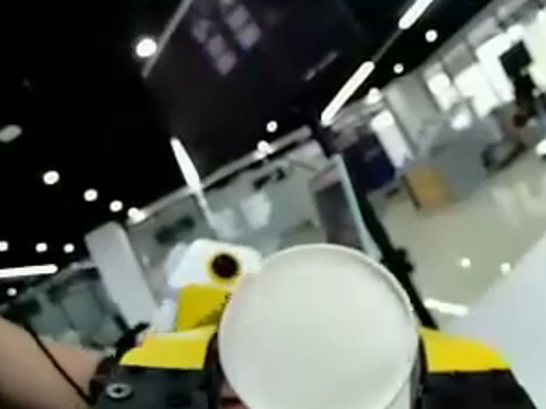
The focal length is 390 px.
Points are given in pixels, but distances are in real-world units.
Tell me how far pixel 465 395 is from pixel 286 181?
243.78 inches

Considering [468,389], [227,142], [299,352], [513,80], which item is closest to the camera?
[468,389]

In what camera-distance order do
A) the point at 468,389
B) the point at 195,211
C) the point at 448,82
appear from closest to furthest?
the point at 468,389 < the point at 448,82 < the point at 195,211

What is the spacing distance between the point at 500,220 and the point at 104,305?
589.1 centimetres

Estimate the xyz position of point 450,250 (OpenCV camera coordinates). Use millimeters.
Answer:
(1767, 492, 3678)

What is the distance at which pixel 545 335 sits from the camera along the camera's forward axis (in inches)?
18.02

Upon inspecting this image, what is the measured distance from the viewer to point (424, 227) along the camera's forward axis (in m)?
4.888

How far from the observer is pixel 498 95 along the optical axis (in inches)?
185.23

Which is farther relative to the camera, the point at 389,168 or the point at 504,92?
the point at 389,168

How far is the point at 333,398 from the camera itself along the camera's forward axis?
0.091 metres

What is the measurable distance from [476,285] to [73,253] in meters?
6.094

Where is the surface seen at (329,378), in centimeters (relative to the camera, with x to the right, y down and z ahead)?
(1.3, 4.5, 9.3)

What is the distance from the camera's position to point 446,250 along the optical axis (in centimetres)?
374.3

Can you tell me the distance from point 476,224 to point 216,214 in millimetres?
3917

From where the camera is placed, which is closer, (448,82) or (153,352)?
(153,352)

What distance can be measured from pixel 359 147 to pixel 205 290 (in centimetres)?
579.4

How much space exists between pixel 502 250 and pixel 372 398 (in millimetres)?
3445

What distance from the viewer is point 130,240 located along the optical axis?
6.429 meters

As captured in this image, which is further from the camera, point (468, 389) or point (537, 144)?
point (537, 144)

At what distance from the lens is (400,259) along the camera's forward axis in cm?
82.0

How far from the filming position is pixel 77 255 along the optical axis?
20.339 feet

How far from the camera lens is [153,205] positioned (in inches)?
260.17

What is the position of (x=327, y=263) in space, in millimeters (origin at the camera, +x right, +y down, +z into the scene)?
(15, 17, 111)
